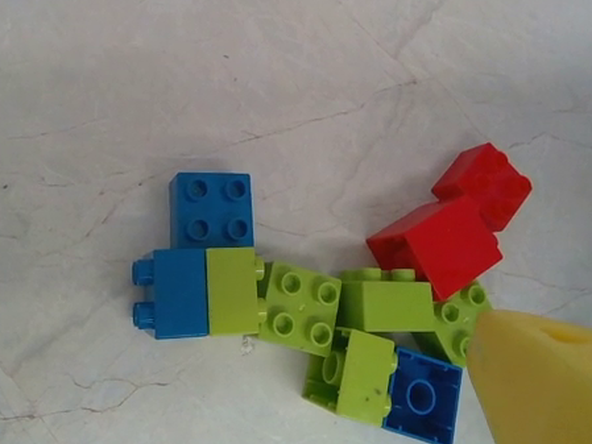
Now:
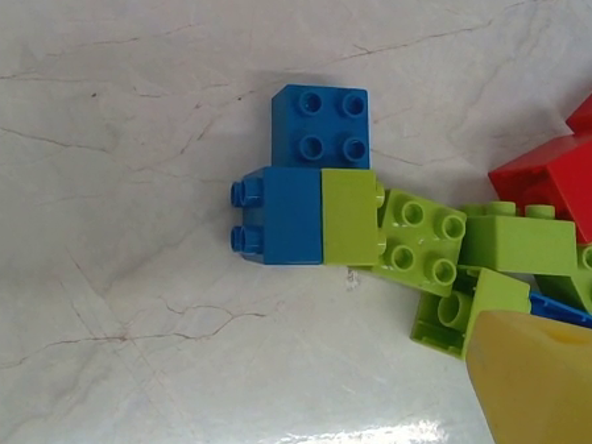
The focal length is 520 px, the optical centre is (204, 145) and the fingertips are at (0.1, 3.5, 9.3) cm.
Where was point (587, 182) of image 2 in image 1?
[439, 247]
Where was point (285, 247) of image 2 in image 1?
[174, 321]
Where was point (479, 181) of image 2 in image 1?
[358, 247]
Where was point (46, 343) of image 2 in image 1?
out of view
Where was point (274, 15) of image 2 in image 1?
[171, 107]
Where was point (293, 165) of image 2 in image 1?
[182, 246]
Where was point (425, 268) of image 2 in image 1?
[305, 331]
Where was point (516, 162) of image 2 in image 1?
[386, 230]
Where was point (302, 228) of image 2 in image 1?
[189, 303]
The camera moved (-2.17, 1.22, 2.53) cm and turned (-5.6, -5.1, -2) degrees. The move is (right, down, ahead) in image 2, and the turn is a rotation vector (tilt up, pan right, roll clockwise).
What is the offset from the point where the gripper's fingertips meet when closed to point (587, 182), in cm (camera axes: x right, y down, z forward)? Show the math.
In image 1: (439, 247)
Lens distortion: small
Corrected for the turn = (439, 247) rotated by (5.6, 5.1, 2) degrees = (490, 208)
Disparity in x = 490 - 587 = -97 px
Pixels from centre = 490 - 204 = 286 px
Depth = (focal length * move right - pixels from centre * move ahead) / disparity = (520 * (-2.17) - 286 * 2.53) / (-97) = (-1128.4 - 723.58) / (-97) = -1851.98 / (-97) = 19.1 cm
Right of the camera ~ 14.3 cm
Down from the camera ~ 1.4 cm
Offset = (right, down, depth) - fingertips = (14.3, 1.4, 19.1) - (0.1, 3.5, 9.3) = (14.2, -2.1, 9.8) cm
Between the fingers? no
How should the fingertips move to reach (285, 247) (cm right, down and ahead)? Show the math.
In image 1: (174, 321)
Lens distortion: small
Corrected for the turn = (174, 321) rotated by (5.6, 5.1, 2) degrees = (215, 265)
Disparity in x = 215 - 285 = -70 px
Pixels from centre = 215 - 204 = 11 px
Depth = (focal length * move right - pixels from centre * move ahead) / disparity = (520 * (-2.17) - 11 * 2.53) / (-70) = (-1128.4 - 27.83) / (-70) = -1156.23 / (-70) = 16.5 cm
Right of the camera = (x - centre x) * depth / focal length = (285 - 204) * 16.5 / 520 = 2.6 cm
Down from the camera = (y - centre y) * depth / focal length = (247 - 145) * 16.5 / 520 = 3.2 cm
Offset = (right, down, depth) - fingertips = (2.6, 3.2, 16.5) - (0.1, 3.5, 9.3) = (2.5, -0.3, 7.2) cm
Between the fingers? no
